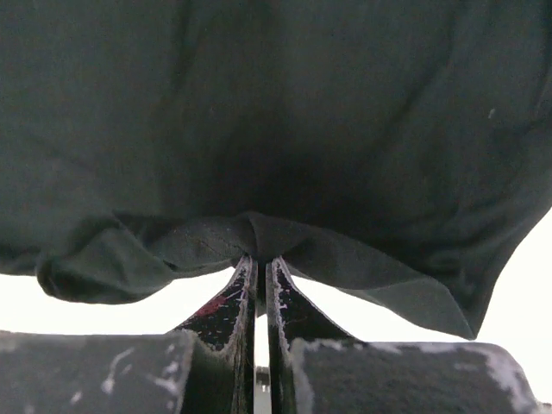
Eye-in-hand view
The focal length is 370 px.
Input: does the surface at column 343, row 248 sit further than 40 centimetres away from the lens
Output: no
Input: Straight-line distance, the surface at column 109, row 133 to the surface at column 343, row 248, in centimeters?
Output: 16.8 centimetres
Input: Estimate depth: the surface at column 294, row 164. Use centimeters.
Output: 23.3 centimetres
